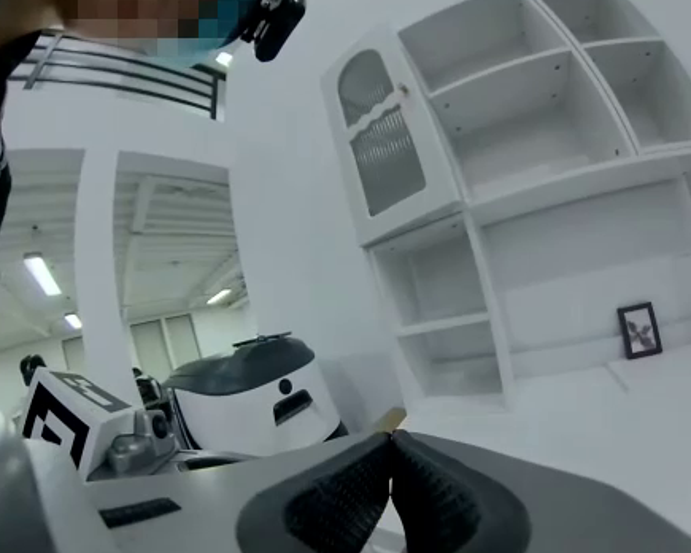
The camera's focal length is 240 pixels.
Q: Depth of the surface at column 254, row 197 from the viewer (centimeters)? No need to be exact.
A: About 158 centimeters
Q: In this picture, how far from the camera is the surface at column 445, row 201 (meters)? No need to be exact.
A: About 0.52 meters
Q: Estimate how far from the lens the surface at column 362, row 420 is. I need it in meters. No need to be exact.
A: About 1.05 meters
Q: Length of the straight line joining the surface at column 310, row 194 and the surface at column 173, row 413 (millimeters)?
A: About 1136 millimeters
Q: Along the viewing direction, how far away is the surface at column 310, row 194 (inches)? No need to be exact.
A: About 49 inches
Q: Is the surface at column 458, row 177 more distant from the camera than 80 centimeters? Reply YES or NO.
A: NO
